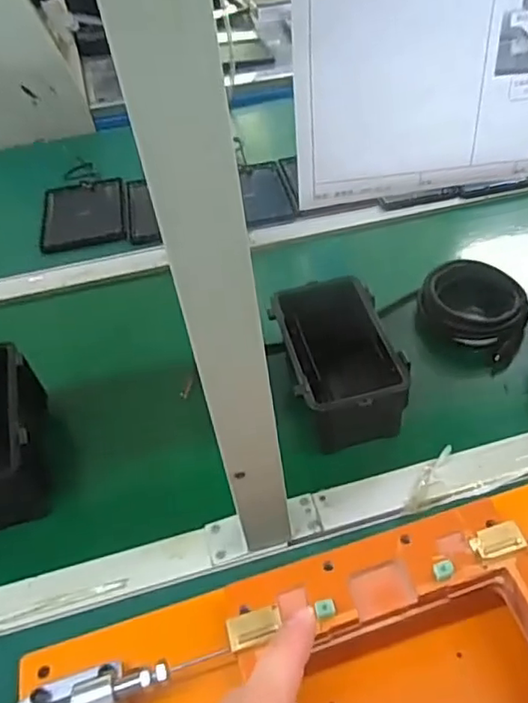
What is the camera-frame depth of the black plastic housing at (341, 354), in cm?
60.5
